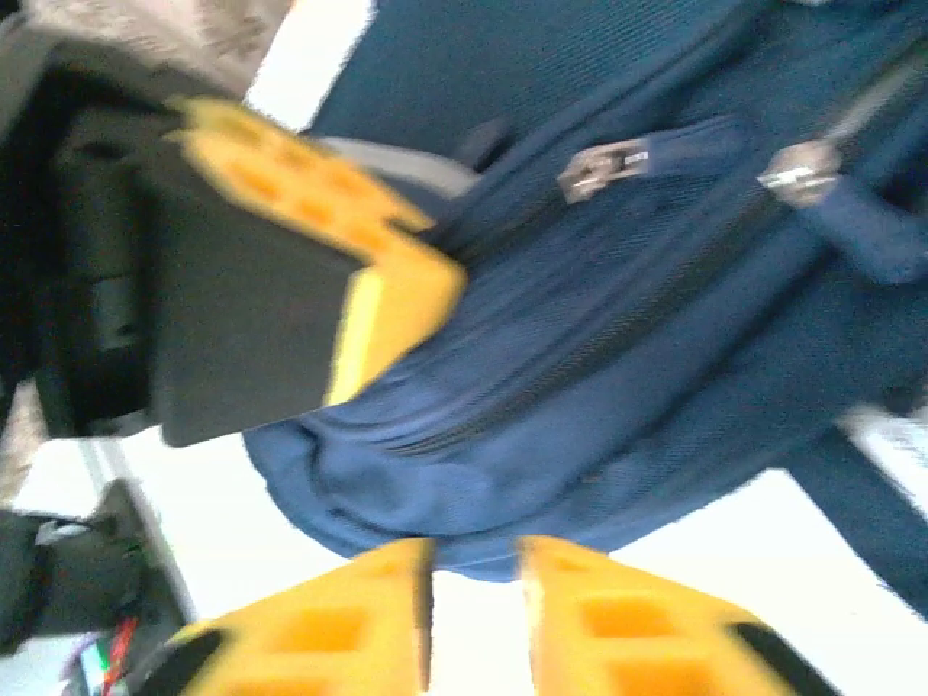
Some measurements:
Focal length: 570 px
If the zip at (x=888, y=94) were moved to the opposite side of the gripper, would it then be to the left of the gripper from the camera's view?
yes
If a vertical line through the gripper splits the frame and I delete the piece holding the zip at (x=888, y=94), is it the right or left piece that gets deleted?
right
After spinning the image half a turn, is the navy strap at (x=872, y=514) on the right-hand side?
no
